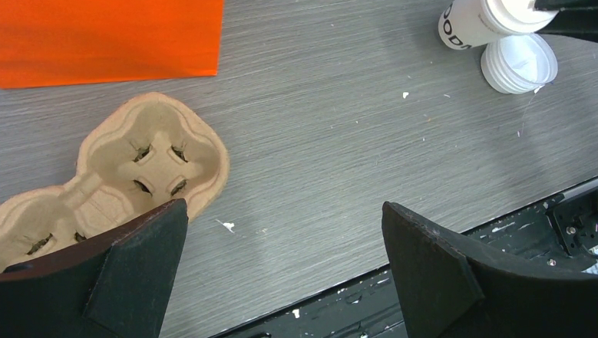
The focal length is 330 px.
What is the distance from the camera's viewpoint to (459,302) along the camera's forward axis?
8.4 centimetres

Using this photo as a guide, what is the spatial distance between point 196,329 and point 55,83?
0.28 metres

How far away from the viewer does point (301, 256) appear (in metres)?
0.37

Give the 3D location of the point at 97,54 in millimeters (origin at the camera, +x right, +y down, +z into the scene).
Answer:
(-180, -102, 288)

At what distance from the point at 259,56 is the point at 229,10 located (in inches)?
2.62

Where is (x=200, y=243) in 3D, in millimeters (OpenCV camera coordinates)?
(-102, 77, 340)

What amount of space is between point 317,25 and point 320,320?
352 millimetres

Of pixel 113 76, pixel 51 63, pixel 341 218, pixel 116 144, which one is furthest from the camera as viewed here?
pixel 341 218

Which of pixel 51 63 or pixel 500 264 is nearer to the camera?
pixel 500 264

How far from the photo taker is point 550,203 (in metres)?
0.47

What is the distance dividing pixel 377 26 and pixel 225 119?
0.798ft

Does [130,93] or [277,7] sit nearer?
[130,93]

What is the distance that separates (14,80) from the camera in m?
0.30

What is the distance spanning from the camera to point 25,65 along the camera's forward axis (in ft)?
0.93

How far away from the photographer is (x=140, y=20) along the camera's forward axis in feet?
0.83

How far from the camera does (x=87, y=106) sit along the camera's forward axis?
331 mm

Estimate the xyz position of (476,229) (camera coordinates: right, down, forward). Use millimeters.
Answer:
(230, 79, 435)

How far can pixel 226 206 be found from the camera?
35.3 cm

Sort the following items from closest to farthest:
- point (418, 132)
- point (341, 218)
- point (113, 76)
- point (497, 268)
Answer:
point (497, 268) < point (113, 76) < point (341, 218) < point (418, 132)

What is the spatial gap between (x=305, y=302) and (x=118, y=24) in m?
0.32

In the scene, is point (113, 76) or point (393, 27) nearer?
point (113, 76)

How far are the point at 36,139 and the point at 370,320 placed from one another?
39.6cm

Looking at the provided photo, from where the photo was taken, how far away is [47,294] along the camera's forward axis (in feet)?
0.20
